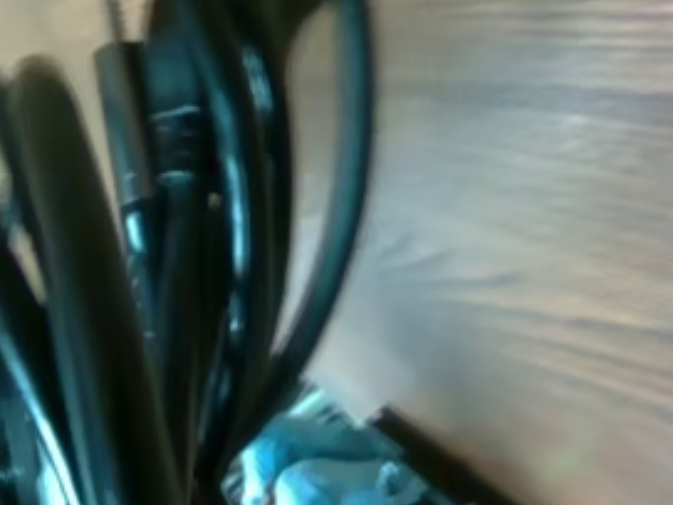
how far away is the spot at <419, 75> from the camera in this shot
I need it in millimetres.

Its depth is about 318 millimetres.

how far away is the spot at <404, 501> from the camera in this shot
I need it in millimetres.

Its depth is about 551 millimetres.

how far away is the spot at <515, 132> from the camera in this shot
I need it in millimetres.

Its depth is about 292 millimetres.

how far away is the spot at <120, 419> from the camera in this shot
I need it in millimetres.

Its depth is about 64 millimetres.

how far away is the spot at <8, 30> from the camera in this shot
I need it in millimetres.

Its depth is about 832 millimetres.

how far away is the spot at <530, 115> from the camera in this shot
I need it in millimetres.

Its depth is about 281 millimetres.

